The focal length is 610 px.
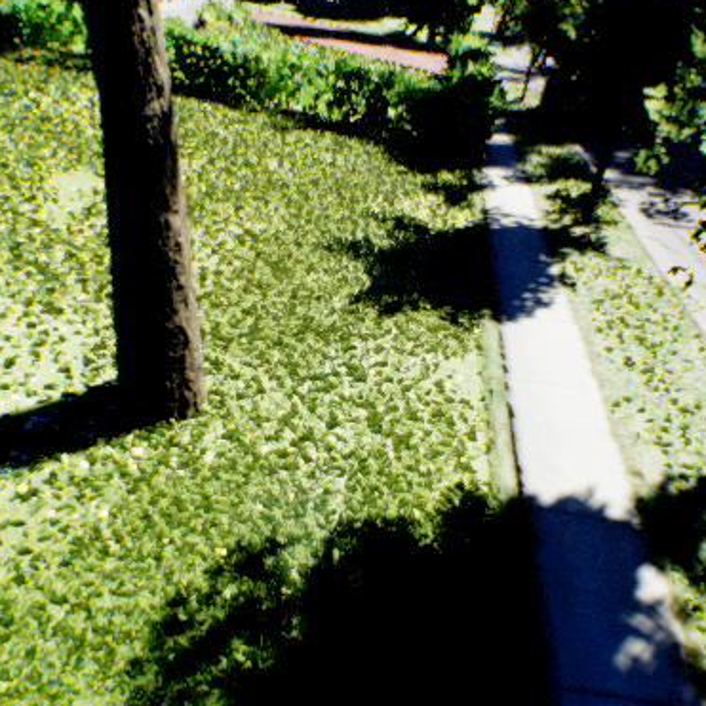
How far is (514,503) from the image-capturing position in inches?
231

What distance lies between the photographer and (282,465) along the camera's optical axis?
5.73 m

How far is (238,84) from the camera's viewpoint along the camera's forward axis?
17.9 m

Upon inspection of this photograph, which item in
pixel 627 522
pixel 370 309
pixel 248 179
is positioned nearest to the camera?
pixel 627 522

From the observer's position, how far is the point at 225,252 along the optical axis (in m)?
9.37

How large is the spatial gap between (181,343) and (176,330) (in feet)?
0.54

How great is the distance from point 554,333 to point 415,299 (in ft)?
6.86

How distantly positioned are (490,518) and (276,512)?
6.68ft

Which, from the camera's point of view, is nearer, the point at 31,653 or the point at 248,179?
the point at 31,653

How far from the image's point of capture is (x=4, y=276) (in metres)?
7.36

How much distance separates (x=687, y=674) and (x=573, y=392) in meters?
3.63

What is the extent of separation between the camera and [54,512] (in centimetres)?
477

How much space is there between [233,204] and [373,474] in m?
6.70

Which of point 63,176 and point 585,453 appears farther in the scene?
point 63,176

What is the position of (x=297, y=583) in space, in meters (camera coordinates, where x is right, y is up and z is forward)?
(-0.43, -1.80, 4.70)

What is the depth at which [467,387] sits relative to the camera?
7.56m

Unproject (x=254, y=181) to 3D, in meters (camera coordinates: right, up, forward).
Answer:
(-1.95, 3.36, 12.12)

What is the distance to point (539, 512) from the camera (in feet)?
19.0

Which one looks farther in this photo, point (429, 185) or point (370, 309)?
point (429, 185)

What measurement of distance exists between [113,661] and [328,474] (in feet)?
8.04

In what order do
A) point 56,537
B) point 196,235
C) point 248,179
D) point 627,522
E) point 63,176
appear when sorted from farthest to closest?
point 248,179, point 63,176, point 196,235, point 627,522, point 56,537

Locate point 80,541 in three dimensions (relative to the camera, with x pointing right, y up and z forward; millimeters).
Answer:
(-2107, -1466, 4660)

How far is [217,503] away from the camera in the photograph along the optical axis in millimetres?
5196
